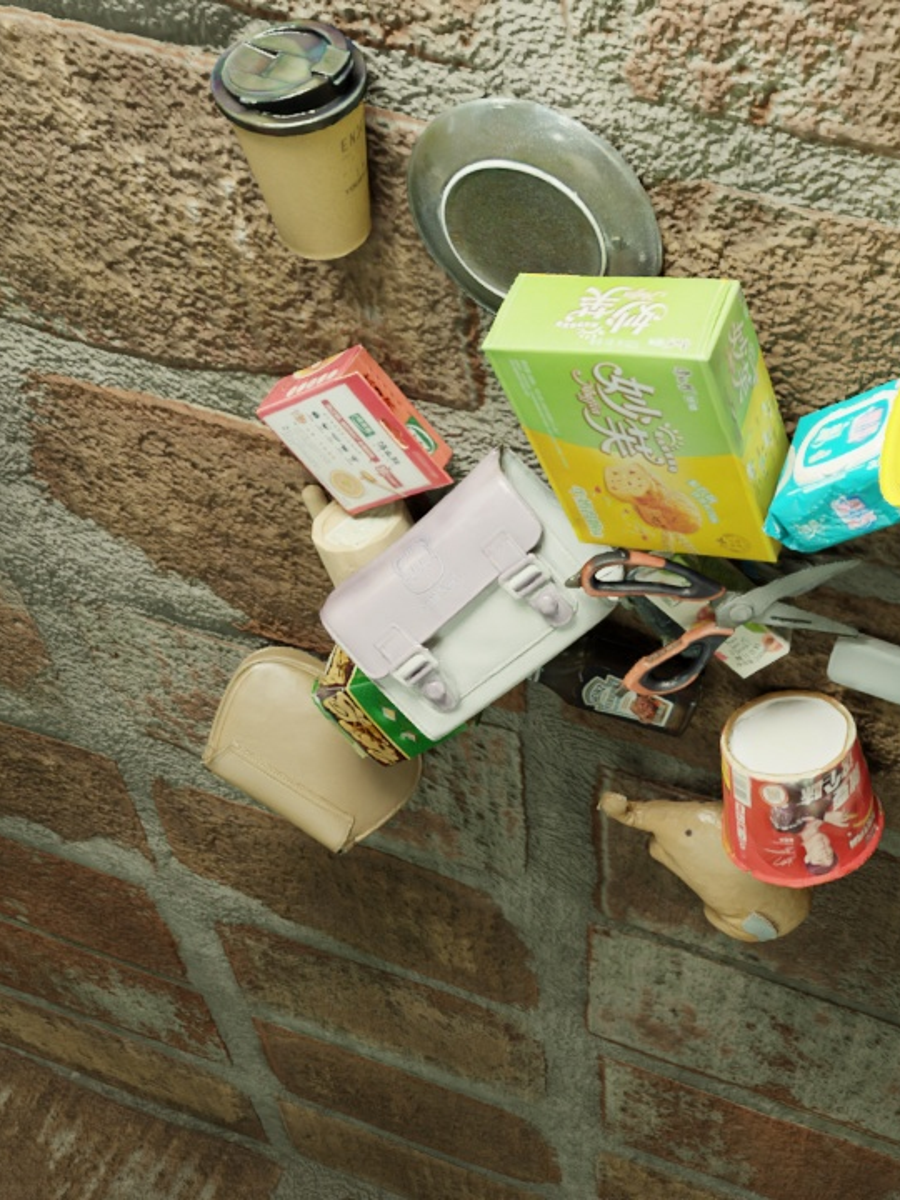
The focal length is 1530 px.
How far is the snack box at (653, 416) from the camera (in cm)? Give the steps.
Edge pixels: (516, 416), (781, 416)
Real size ~ 17.7 cm
Size in pixels = 781 - 516 = 265 px
Distance from the camera = focal length * real size / size in pixels = 1530 * 17.7 / 265 = 102.2 cm
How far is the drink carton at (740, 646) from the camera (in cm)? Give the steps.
Edge pixels: (672, 554), (788, 654)
Real size ~ 11.7 cm
Size in pixels = sqrt((788 - 672)**2 + (654 - 554)**2) = 153 px
Distance from the camera = focal length * real size / size in pixels = 1530 * 11.7 / 153 = 117.0 cm
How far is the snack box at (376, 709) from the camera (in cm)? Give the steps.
Edge pixels: (332, 650), (456, 733)
Real size ~ 13.3 cm
Size in pixels = sqrt((456 - 332)**2 + (733 - 650)**2) = 149 px
Distance from the camera = focal length * real size / size in pixels = 1530 * 13.3 / 149 = 136.6 cm
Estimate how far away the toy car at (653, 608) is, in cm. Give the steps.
Edge pixels: (628, 569), (665, 644)
Real size ~ 6.6 cm
Size in pixels = sqrt((665 - 628)**2 + (644 - 569)**2) = 84 px
Distance from the camera = focal length * real size / size in pixels = 1530 * 6.6 / 84 = 120.2 cm
